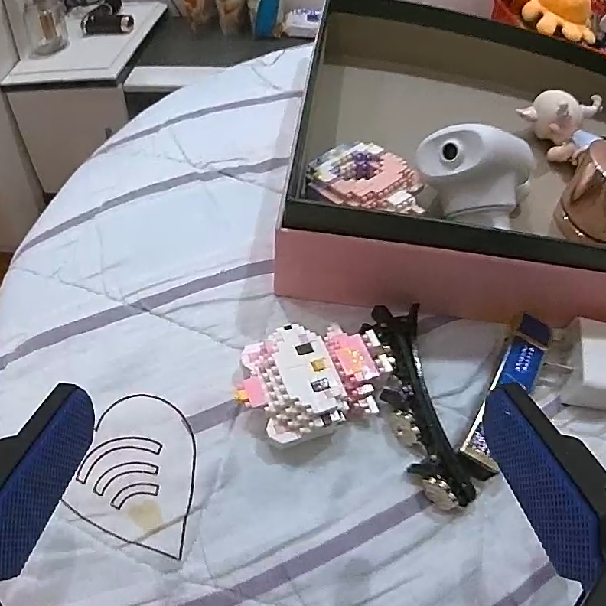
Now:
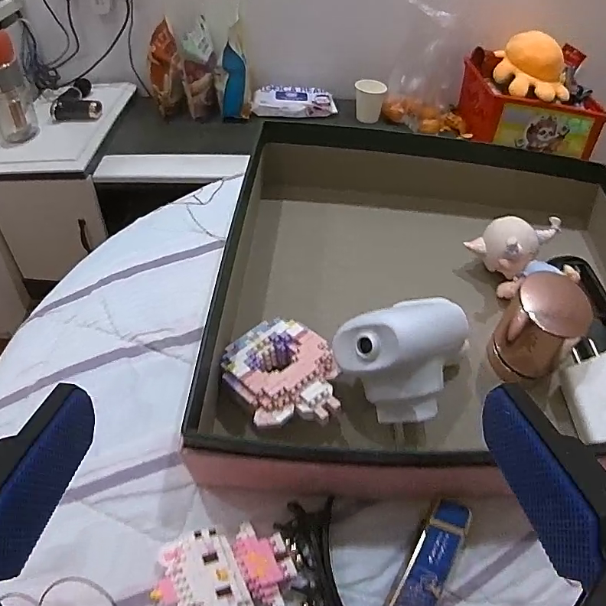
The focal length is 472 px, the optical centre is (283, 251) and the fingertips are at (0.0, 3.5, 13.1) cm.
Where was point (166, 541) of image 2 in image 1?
[246, 345]
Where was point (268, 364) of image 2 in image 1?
[352, 176]
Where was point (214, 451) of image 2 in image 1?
[311, 231]
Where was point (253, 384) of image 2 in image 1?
[341, 187]
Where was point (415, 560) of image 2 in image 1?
[501, 373]
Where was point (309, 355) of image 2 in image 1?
[392, 168]
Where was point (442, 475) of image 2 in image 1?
[528, 277]
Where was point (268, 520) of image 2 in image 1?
[355, 324]
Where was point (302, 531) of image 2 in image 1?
[391, 334]
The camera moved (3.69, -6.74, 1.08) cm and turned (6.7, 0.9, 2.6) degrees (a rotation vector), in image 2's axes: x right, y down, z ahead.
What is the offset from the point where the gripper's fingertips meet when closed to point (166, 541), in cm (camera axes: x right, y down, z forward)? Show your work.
Same point in image 1: (246, 345)
Lens distortion: too large to triangulate
Depth ≈ 18.2 cm
Right of the camera ≈ -5.4 cm
Down from the camera ≈ 13.3 cm
From the fingertips = (right, down, depth) − fingertips = (-5.4, 13.3, 18.2) − (0.0, 3.5, 13.1) = (-5.4, 9.8, 5.1) cm
If I closed now, would that point be between the fingertips? no
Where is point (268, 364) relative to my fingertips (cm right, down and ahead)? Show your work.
Same point in image 1: (352, 176)
Lens distortion: small
Without the rotation = (352, 176) rotated by (-6.7, -0.9, -2.6) degrees = (341, 229)
Disparity in y = 229 − 364 = -135 px
Pixels from centre = 229 − 251 = -22 px
Depth = (focal length × move down − pixels from centre × move ahead) / disparity = (472 × (-6.74) − (-22) × 1.08) / (-135) = (-3181.28 − (-23.76)) / (-135) = -3157.52 / (-135) = 23.4 cm
Right of the camera = (x − centre x) × depth / focal length = (268 − 283) × 23.4 / 472 = -0.7 cm
Down from the camera = (y − centre y) × depth / focal length = (364 − 251) × 23.4 / 472 = 5.6 cm
From the fingertips = (right, down, depth) − fingertips = (-0.7, 5.6, 23.4) − (0.0, 3.5, 13.1) = (-0.7, 2.1, 10.3) cm
If I closed now, would that point be between the fingertips? no
